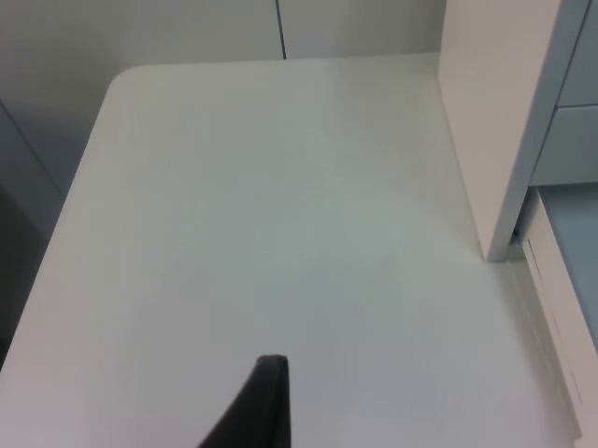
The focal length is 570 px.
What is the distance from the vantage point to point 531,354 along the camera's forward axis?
44.7 centimetres

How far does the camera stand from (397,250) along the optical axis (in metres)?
0.52

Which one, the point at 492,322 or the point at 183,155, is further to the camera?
the point at 183,155

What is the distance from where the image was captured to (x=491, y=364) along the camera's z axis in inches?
17.49

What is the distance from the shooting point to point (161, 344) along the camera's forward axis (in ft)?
1.56

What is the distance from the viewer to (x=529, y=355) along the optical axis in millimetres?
447

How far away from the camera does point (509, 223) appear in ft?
1.50

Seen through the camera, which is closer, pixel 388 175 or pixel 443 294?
pixel 443 294

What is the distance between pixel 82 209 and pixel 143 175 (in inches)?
2.73

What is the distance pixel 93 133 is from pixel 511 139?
0.45m

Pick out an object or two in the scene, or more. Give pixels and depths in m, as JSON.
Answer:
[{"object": "white table", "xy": [261, 233], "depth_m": 0.540}]

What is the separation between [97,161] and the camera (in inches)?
24.34

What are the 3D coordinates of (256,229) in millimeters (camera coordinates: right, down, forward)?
(-44, -5, 543)

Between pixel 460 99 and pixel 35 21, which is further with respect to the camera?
pixel 35 21

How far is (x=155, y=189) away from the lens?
58.6 centimetres

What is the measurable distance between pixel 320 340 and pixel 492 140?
20.8 cm

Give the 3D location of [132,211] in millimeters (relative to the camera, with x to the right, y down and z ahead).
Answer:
(-169, -23, 570)

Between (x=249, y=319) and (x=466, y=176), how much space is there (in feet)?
0.80
